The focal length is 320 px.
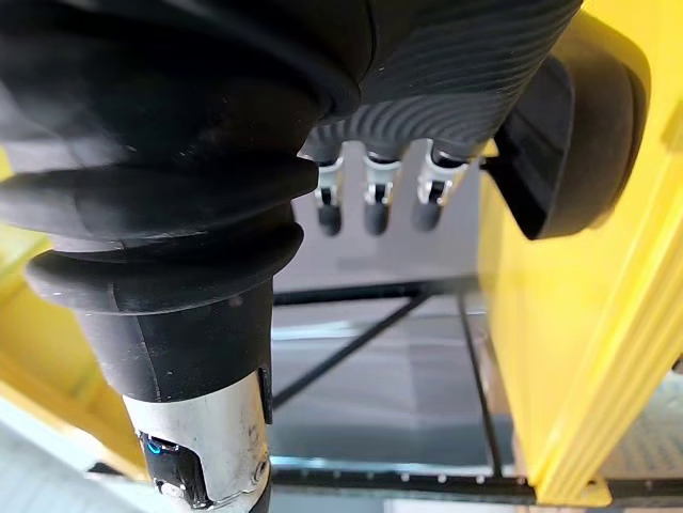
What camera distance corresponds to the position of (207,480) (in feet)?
0.271

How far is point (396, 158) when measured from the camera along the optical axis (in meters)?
0.147

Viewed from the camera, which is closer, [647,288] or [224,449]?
[224,449]

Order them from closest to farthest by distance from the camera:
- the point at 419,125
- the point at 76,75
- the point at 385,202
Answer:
the point at 76,75
the point at 419,125
the point at 385,202

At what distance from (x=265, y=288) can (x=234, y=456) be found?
0.149 feet

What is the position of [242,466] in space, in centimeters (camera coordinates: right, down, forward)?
(-2.4, 5.3, 8.7)

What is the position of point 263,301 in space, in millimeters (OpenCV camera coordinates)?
(-17, 8, 80)

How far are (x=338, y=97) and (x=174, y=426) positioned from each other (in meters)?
0.084

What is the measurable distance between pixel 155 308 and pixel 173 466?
4.4 centimetres

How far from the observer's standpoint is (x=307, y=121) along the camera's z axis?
0.215ft

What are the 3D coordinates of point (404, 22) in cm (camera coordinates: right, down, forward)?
(1.4, -4.8, 6.2)

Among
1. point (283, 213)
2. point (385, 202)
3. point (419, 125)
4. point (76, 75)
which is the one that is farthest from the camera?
point (385, 202)

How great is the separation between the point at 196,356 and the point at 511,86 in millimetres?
102

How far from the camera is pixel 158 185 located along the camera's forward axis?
53 millimetres

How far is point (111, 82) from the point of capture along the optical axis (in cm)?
4.6

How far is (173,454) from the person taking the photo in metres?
0.078

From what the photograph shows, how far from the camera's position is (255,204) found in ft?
0.199

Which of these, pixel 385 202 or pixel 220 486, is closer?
pixel 220 486

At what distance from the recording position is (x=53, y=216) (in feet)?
0.167

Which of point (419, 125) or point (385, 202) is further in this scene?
point (385, 202)

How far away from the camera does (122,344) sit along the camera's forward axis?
66 mm
